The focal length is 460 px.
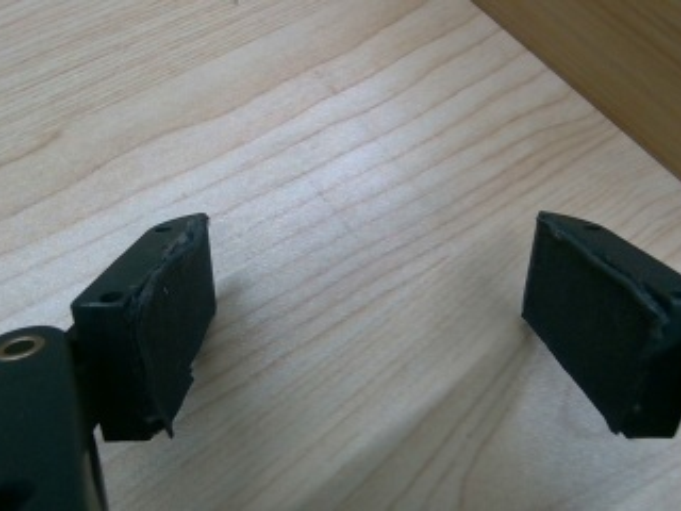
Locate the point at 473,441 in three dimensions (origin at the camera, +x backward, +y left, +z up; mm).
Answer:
(-94, -27, -38)

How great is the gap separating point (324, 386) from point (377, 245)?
0.04 meters

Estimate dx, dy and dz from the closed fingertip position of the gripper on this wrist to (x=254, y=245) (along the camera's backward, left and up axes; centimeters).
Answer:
(-0.2, 2.5, -0.2)

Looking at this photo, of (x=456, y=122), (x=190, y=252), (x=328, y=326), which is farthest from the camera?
(x=456, y=122)

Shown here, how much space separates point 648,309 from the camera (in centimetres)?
6.1

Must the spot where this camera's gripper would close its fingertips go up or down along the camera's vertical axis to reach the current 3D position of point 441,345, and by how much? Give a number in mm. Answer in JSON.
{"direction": "down", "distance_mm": 24}

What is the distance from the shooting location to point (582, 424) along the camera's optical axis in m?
0.10

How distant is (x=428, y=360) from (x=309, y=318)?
0.03m

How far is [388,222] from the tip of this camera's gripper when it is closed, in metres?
0.01

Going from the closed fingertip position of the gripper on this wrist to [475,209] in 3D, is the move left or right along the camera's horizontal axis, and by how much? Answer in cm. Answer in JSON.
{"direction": "right", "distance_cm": 3.0}

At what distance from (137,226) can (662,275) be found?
0.10 metres

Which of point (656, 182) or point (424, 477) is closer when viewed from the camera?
point (424, 477)

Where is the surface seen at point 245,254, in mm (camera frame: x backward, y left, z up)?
(-108, 22, 0)

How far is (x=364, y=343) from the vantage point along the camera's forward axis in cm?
10.1

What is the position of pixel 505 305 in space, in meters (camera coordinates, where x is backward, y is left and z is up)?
(-0.106, -0.038, -0.011)

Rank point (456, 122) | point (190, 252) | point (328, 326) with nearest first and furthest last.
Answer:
point (190, 252) < point (328, 326) < point (456, 122)

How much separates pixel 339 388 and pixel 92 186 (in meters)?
0.08

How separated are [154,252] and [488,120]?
9.5 centimetres

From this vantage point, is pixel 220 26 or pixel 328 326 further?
pixel 220 26

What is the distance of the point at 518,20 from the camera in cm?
13.6

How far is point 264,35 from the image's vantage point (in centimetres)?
13.7

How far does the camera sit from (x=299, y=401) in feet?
0.31

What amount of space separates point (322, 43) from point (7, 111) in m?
0.09

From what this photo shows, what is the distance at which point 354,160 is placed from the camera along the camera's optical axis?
12.0 centimetres

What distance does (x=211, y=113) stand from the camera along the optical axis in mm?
125

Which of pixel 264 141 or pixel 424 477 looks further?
pixel 264 141

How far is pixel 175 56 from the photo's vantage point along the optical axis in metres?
0.13
